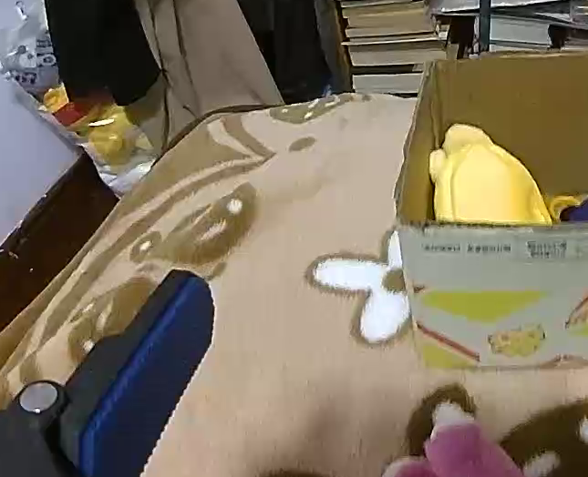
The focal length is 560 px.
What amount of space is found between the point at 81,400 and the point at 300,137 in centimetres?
43.0

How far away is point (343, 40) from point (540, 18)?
1.254ft

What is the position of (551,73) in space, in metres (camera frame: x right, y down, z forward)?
(0.149, -0.094, 0.292)

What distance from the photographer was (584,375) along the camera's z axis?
26.0cm

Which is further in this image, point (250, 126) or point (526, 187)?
point (250, 126)

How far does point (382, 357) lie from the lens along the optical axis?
307 mm

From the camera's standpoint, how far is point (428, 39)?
97.9 cm

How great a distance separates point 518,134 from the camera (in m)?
0.324

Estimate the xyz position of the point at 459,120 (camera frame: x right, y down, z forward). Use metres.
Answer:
(0.101, -0.072, 0.329)

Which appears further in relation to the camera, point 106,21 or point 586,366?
point 106,21

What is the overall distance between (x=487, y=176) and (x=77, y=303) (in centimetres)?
32.7

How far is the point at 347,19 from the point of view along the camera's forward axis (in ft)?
3.269

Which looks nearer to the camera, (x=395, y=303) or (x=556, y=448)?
(x=556, y=448)

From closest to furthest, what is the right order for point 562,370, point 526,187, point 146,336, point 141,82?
point 146,336
point 562,370
point 526,187
point 141,82

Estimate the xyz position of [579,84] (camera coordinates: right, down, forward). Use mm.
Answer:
(166, -88, 290)

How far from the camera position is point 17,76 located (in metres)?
0.959

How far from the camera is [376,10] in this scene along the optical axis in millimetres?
961

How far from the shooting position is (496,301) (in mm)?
237

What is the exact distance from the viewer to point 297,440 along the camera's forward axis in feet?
0.936

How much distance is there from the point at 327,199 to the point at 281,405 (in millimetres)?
167

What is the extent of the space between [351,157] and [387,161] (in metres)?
0.030

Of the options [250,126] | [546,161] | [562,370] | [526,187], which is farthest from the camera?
[250,126]

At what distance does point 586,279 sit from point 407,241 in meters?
0.078
